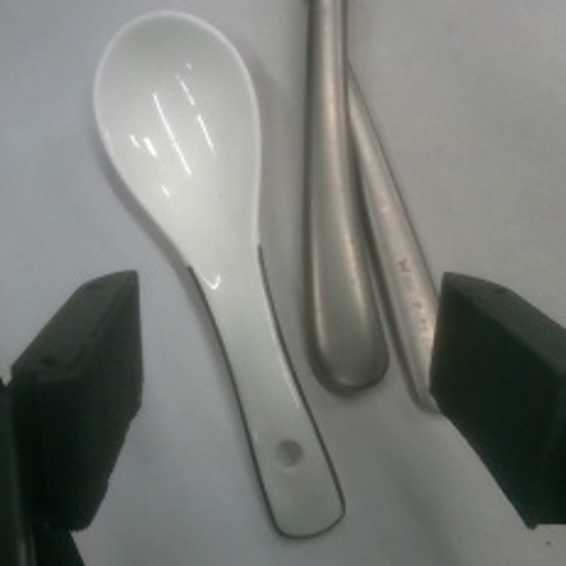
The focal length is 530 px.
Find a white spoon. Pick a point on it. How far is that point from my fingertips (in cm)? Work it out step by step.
Where the fingertips would meet: pixel (281, 303), depth ≈ 11.2 cm
White spoon: pixel (177, 106), depth ≈ 14.2 cm
Forward = object depth - fingertip depth = 14.2 - 11.2 = 3.0 cm
Right of the fingertips ≈ -2.5 cm
Down from the fingertips ≈ -5.1 cm
Total distance = √(forward² + right² + down²) = √(3.0² + (-2.5)² + (-5.1)²) = 6.4 cm
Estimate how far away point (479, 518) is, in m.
0.12
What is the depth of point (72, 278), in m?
0.15
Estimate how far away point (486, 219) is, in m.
0.14
